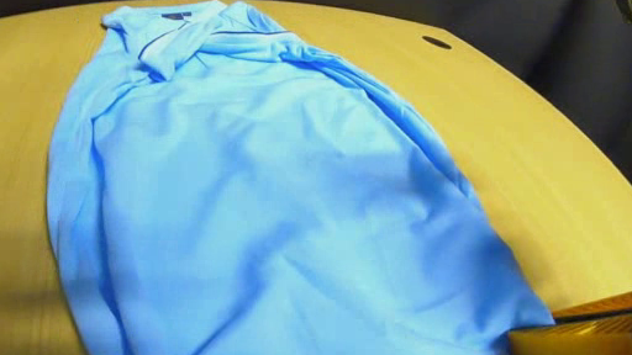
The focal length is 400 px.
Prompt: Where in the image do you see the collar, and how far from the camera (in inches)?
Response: (179,35), 13.8 inches

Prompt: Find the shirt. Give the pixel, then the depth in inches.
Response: (261,238), 7.5 inches

